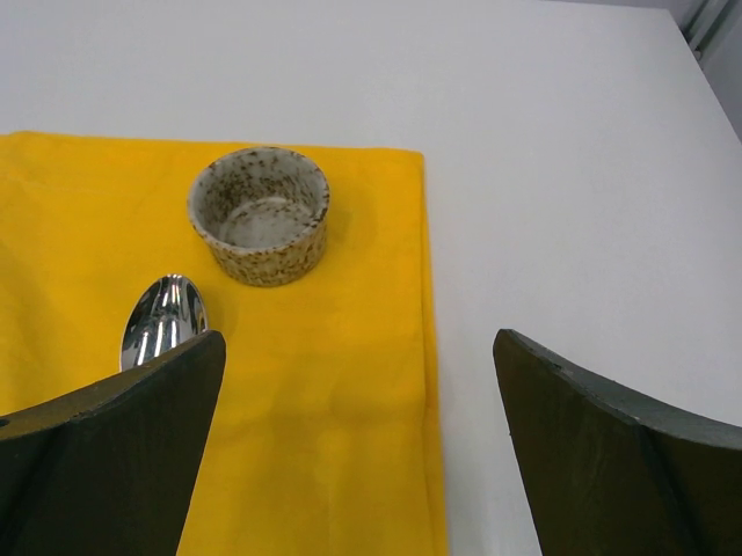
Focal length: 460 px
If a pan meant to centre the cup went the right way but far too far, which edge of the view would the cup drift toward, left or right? right
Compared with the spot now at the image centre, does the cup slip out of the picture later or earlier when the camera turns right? earlier
